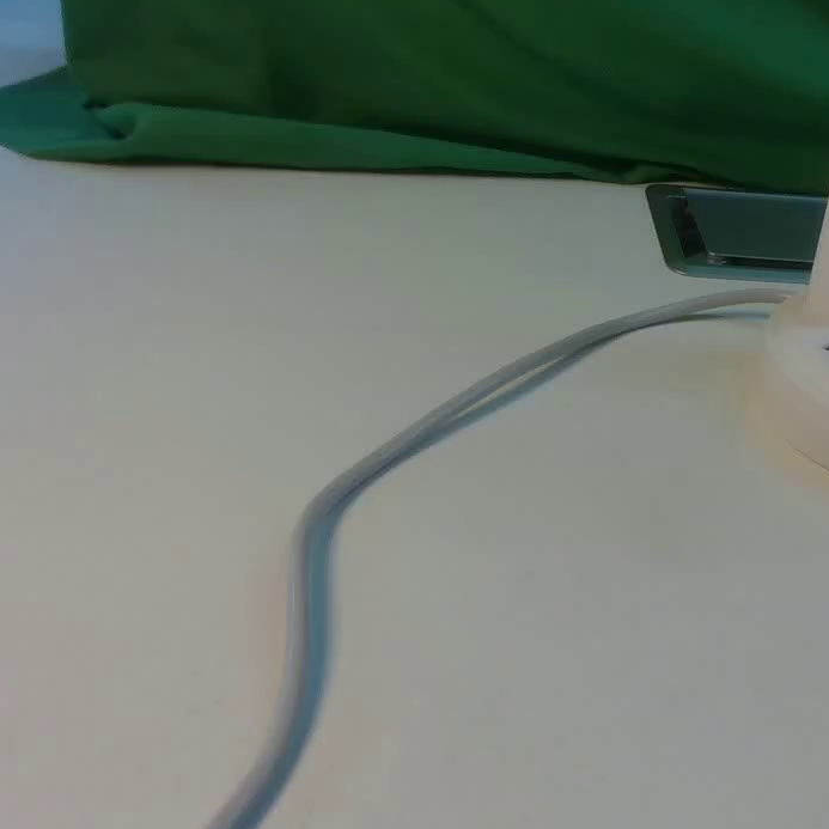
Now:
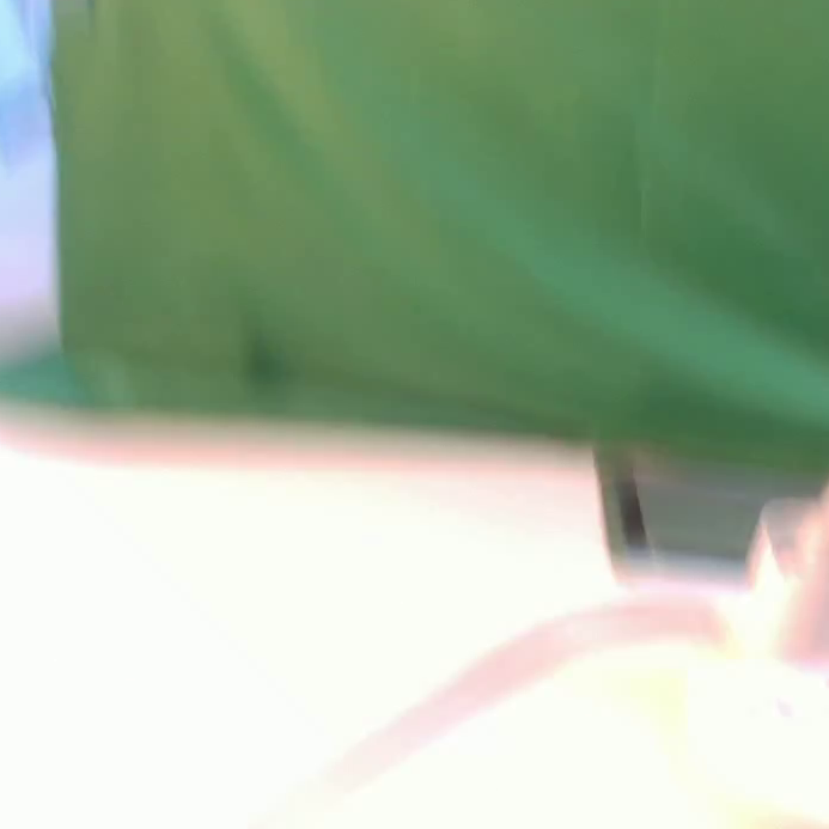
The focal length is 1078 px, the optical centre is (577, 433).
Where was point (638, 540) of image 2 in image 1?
[696, 251]
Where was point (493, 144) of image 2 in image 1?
out of view
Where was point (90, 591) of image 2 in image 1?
[123, 289]
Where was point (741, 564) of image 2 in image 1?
[805, 268]
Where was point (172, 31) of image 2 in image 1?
out of view
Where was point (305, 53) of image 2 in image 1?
out of view
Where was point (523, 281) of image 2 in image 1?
out of view
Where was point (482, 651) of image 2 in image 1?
[539, 335]
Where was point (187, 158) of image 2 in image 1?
out of view
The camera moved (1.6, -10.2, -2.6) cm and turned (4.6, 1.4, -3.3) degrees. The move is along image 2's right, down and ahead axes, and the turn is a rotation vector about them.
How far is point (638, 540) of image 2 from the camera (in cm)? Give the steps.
Same point in image 1: (696, 251)
Lens distortion: small
With the camera's turn undone = (696, 251) rotated by (-4.6, -1.4, 3.3) degrees = (676, 346)
Shift in y = 346 − 540 = -194 px
Pixels from centre = 346 − 433 = -87 px
Depth = (focal length × move down − pixels from centre × move ahead) ÷ shift = (1078 × (-10.2) − (-87) × (-2.6)) ÷ (-194) = (-10995.6 − 226.2) ÷ (-194) = -11221.8 ÷ (-194) = 57.8 cm
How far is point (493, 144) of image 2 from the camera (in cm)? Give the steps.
Same point in image 1: out of view, so can't triangulate
Depth ≈ 57.3 cm
